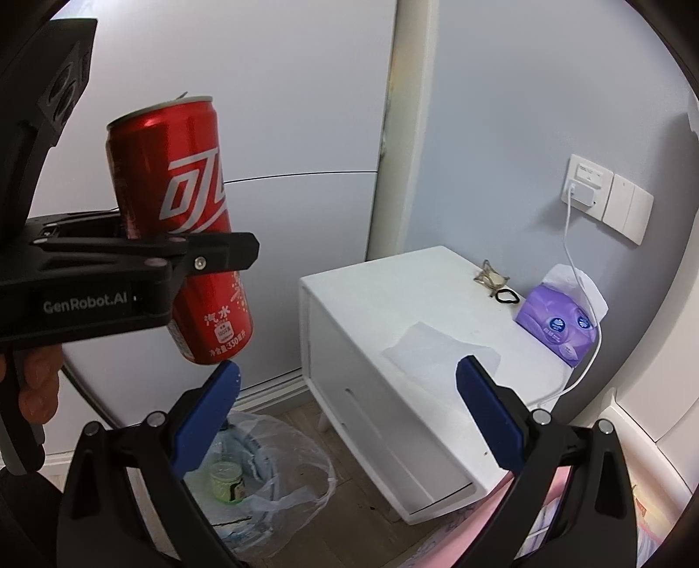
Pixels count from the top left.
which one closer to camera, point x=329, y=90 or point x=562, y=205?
point x=562, y=205
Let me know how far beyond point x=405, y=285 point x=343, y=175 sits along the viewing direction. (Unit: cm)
10.0 centimetres
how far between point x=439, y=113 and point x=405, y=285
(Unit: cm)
39.6 centimetres
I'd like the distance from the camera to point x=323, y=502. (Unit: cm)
35.2 centimetres
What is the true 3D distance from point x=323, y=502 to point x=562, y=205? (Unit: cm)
65.3 centimetres
